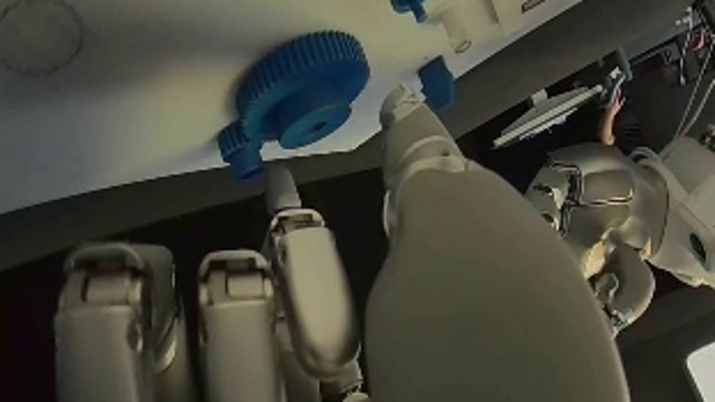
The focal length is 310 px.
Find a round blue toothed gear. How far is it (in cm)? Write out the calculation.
Pixel: (302, 90)
Edges: (240, 122), (365, 60)
Span in the image = sqrt((365 - 240)^2 + (122 - 60)^2) = 140 px
Physical span: about 5.5 cm
Distance = focal length * physical span / span in the image = 310 * 5.5 / 140 = 12.2 cm
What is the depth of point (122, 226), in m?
0.187
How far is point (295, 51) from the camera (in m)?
0.103
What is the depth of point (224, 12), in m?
0.076
